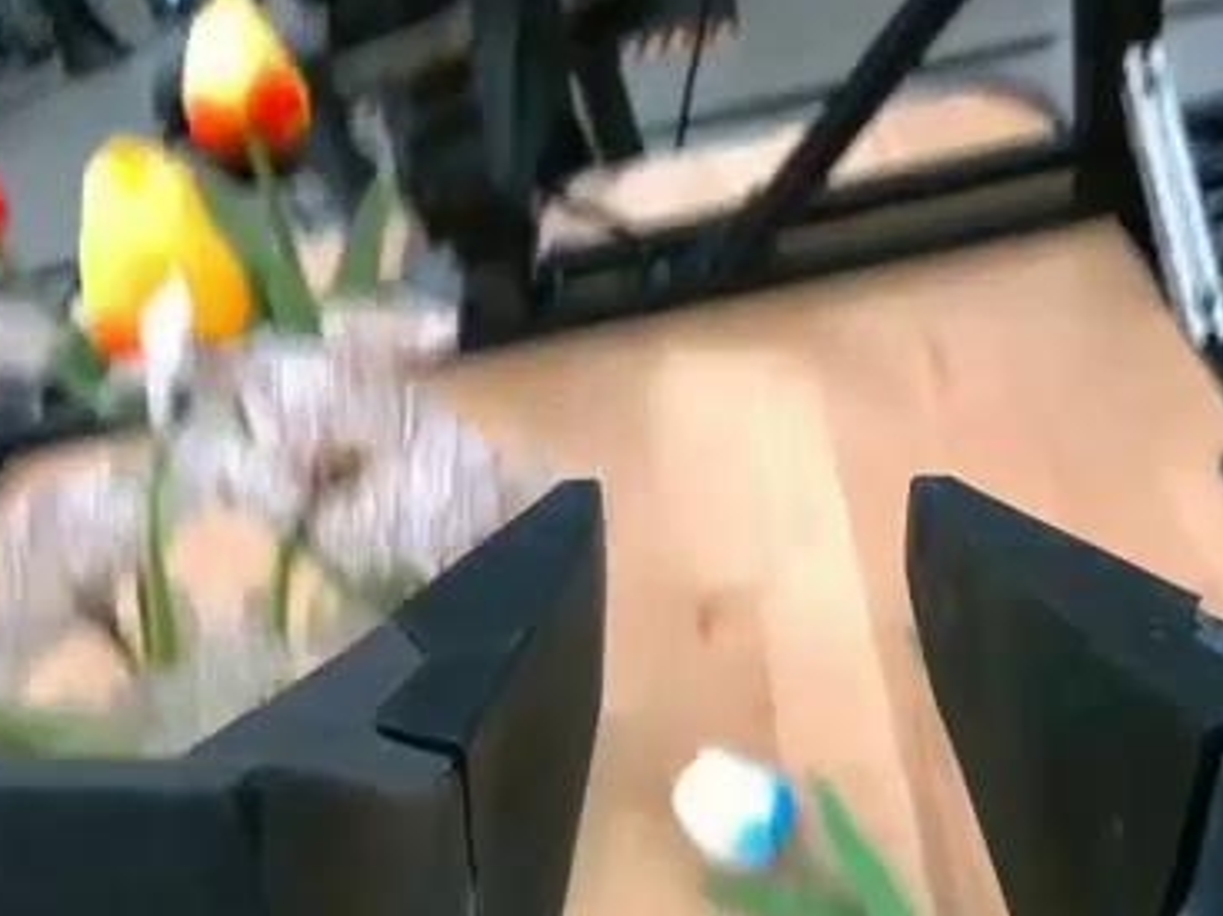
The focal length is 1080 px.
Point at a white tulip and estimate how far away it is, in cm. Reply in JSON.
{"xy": [734, 801], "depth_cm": 40.1}
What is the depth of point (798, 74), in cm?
254.3
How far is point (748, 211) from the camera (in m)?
0.632
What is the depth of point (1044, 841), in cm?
7.7
